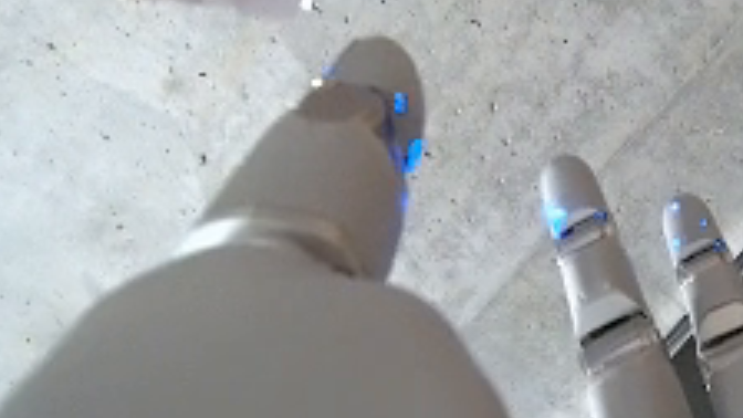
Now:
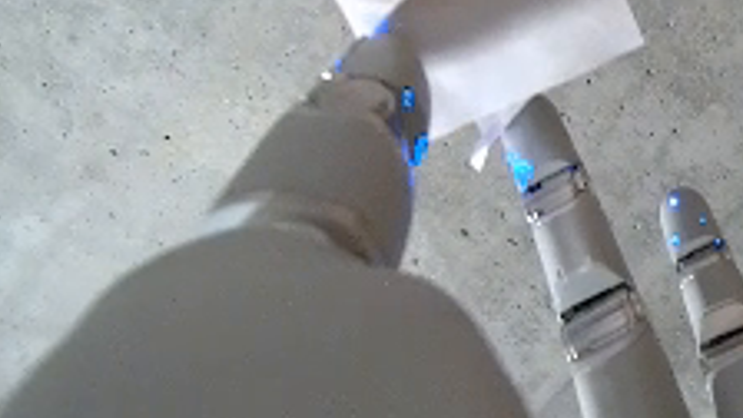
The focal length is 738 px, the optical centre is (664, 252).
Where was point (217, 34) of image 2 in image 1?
out of view
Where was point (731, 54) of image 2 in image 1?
out of view
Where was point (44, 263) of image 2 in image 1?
out of view
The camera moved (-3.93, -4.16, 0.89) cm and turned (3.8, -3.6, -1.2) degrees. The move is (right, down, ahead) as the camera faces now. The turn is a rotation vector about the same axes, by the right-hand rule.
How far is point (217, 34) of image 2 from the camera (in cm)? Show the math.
Same point in image 1: out of view, so can't triangulate
Depth by eye ~ 75.3 cm
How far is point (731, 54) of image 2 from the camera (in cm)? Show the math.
Same point in image 1: out of view, so can't triangulate
Depth by eye ~ 81.6 cm
